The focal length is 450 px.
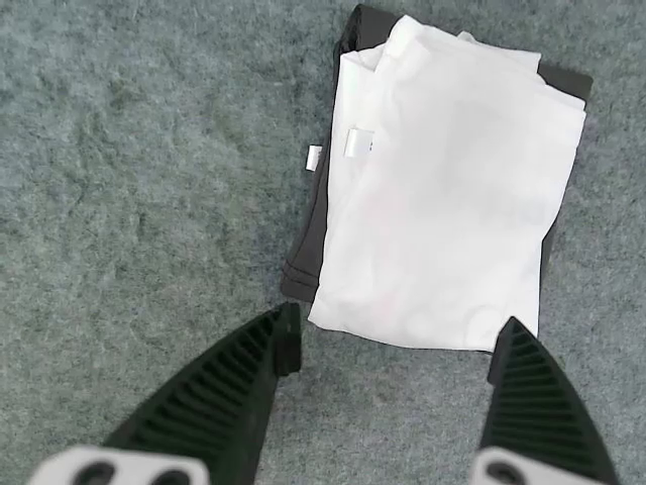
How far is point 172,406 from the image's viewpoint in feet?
0.288

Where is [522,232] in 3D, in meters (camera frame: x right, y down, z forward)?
(0.106, -0.006, 0.254)

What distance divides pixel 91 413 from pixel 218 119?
0.614 ft

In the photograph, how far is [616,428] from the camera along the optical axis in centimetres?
32.8

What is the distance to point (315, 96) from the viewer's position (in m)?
0.267

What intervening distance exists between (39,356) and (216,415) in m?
0.226

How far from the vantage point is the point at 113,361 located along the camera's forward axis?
0.267 m

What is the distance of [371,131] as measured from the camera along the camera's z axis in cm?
22.4

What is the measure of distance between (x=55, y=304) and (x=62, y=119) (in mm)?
103

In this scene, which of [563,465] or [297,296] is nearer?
[563,465]

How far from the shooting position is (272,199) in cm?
27.0

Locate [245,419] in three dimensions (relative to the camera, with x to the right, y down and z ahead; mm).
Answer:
(-17, 35, 89)

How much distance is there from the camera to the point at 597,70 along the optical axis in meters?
0.292

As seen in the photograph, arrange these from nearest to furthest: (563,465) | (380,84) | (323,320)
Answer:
(563,465) → (380,84) → (323,320)

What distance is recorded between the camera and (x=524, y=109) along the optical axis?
24.3 centimetres

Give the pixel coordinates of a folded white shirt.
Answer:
(449, 212)

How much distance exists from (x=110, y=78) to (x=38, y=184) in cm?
7.0

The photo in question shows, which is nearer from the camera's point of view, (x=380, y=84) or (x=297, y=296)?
(x=380, y=84)

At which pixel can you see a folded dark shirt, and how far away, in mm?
[320, 231], 255 mm
